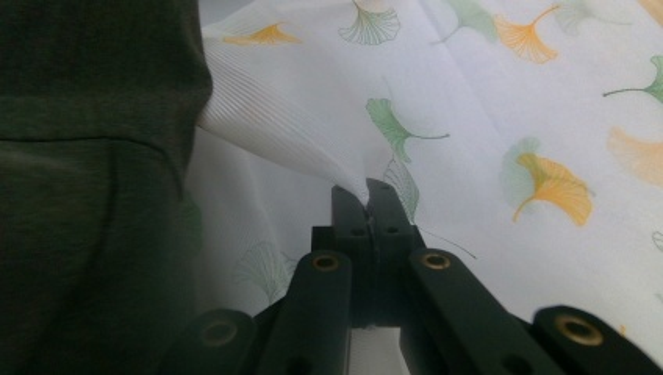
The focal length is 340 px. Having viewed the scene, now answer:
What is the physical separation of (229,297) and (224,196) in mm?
62

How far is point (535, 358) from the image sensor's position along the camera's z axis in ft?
0.16

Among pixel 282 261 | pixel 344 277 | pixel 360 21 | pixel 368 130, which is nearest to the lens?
pixel 344 277

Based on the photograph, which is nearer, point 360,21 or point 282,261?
point 282,261

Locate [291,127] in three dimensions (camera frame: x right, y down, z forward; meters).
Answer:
(-0.018, -0.027, 0.151)

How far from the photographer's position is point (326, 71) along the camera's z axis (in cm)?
25.2

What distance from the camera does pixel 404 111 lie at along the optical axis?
241mm

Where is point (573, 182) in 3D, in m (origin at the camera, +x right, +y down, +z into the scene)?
(0.158, -0.003, 0.221)

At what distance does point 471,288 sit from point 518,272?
16.6 centimetres

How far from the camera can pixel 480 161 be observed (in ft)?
0.74

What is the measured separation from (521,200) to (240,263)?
0.594 feet

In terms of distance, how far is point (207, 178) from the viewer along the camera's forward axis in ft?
0.72

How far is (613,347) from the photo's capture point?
0.05m

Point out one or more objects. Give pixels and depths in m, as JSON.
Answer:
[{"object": "white cloth", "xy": [501, 94], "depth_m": 0.244}]

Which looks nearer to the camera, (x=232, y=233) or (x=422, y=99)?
(x=232, y=233)

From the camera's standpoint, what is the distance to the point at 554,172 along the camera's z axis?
0.733 ft

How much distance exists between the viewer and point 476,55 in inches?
10.10

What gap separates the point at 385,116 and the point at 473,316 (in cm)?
19.8
